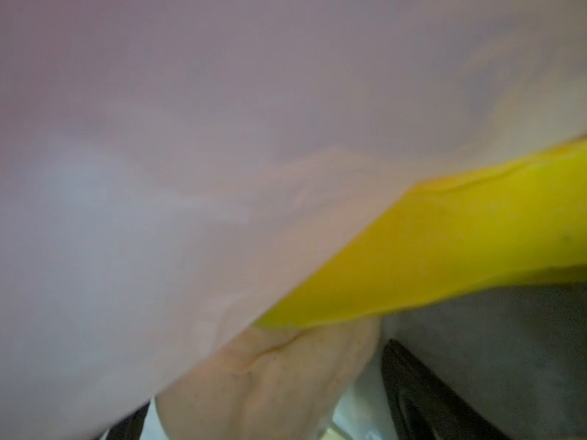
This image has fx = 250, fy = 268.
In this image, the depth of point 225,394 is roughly 8.0 cm.
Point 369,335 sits 9.2 cm from the camera.
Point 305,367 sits 8.3 cm from the camera.
